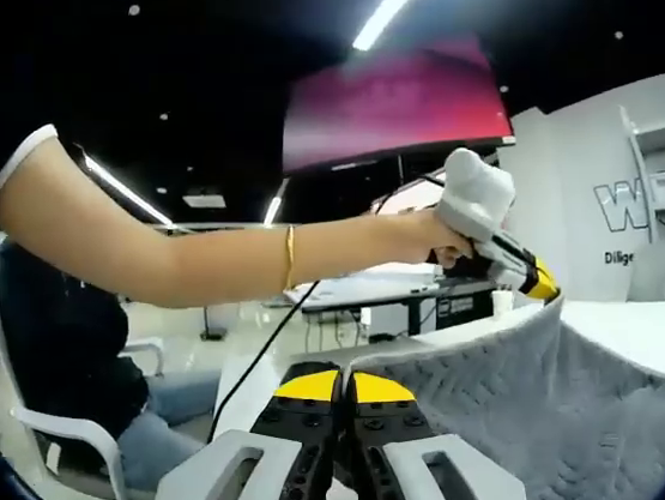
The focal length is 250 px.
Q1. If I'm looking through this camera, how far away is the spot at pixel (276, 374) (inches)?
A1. approximately 15.3 inches

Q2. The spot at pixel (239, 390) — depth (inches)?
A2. approximately 12.4 inches

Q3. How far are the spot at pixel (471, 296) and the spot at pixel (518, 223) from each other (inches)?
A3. approximately 38.8 inches

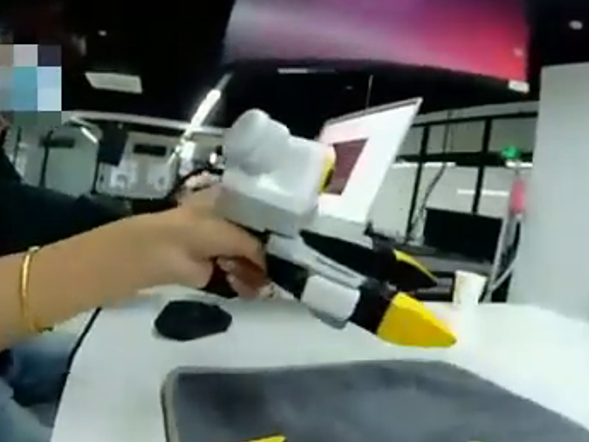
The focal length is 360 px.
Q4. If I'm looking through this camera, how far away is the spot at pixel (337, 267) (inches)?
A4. approximately 9.3 inches

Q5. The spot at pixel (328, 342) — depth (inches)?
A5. approximately 17.4 inches

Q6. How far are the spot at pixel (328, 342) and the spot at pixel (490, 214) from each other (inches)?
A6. approximately 143.7 inches

